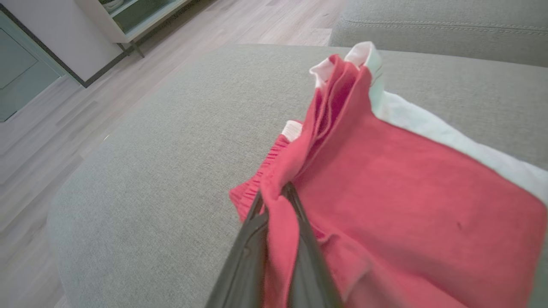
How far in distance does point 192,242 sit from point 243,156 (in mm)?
98

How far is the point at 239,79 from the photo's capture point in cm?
33.3

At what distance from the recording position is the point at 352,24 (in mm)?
421

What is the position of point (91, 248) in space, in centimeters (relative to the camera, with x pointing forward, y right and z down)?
(24.6, -22.1, 9.4)

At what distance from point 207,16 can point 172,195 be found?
228.4cm

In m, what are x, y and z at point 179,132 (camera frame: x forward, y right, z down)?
(0.300, -0.136, -0.055)

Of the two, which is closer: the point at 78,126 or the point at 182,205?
the point at 182,205

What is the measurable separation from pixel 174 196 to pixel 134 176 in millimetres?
94

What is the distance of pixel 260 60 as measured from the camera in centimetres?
35.4

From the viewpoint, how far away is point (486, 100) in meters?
0.176

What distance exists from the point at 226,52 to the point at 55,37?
2.129 metres

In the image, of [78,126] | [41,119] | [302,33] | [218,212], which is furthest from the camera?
[41,119]

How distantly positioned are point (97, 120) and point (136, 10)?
0.973 meters

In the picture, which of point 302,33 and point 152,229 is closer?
point 152,229

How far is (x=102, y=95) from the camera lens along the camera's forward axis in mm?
1648

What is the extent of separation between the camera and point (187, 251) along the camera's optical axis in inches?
7.47

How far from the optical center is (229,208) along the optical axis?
0.642 feet

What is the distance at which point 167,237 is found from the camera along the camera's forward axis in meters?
0.207

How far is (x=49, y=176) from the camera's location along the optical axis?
1.236 m

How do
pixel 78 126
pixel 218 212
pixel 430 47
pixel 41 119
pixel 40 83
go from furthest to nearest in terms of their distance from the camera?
pixel 40 83, pixel 41 119, pixel 78 126, pixel 430 47, pixel 218 212

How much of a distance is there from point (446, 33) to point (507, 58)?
0.096m

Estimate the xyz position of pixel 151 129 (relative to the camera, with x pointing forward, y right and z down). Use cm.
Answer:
(33.8, -19.9, -6.8)
